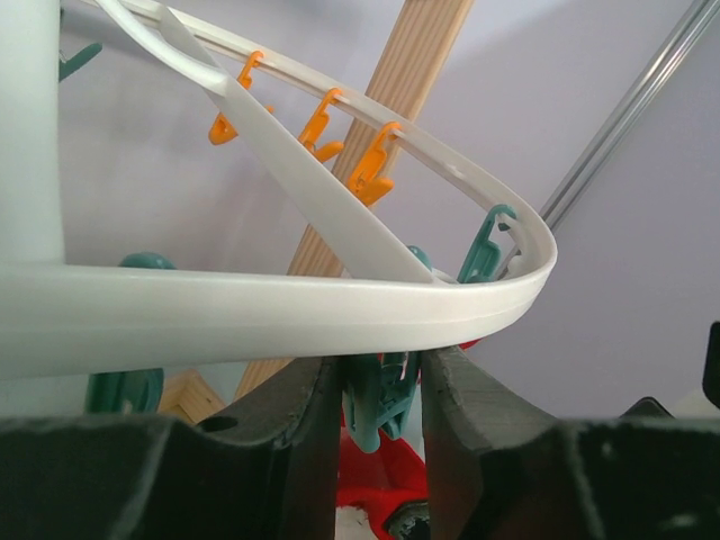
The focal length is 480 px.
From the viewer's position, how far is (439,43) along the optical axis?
0.36m

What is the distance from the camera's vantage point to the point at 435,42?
360 mm

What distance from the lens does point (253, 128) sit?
0.643 ft

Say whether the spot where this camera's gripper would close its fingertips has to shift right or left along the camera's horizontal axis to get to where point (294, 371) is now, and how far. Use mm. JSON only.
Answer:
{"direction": "left", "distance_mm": 21}

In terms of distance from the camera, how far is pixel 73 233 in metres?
0.52

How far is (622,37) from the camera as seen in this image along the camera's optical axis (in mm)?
665

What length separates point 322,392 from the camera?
0.09 m

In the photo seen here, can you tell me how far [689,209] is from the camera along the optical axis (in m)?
0.66

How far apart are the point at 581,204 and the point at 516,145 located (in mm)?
181

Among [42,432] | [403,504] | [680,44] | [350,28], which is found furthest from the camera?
[680,44]

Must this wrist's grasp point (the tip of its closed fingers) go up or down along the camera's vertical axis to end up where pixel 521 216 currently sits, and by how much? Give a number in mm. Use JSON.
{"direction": "up", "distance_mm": 41}

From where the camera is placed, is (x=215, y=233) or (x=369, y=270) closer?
(x=369, y=270)

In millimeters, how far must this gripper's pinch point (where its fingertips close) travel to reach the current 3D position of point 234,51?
278

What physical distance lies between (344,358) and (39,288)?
71 millimetres

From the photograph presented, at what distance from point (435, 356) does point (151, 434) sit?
82 mm

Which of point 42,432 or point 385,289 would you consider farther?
point 385,289

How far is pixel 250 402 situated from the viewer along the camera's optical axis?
0.09 m

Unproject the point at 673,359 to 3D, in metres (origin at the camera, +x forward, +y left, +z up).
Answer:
(0.650, -0.441, -0.126)

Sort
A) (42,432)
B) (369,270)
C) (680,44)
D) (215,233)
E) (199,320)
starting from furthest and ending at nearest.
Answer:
1. (680,44)
2. (215,233)
3. (369,270)
4. (199,320)
5. (42,432)

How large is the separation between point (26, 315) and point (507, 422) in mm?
74

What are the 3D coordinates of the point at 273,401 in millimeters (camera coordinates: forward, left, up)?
(86, 15, -23)

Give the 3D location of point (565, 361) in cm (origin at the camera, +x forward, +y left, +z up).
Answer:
(77.5, -33.9, -15.1)

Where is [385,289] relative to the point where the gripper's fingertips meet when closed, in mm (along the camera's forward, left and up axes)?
(-44, 2, 14)

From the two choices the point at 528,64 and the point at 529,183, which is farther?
the point at 529,183

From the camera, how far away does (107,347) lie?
8.1 centimetres

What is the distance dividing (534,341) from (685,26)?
53.5 cm

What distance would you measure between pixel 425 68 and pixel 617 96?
52.0 centimetres
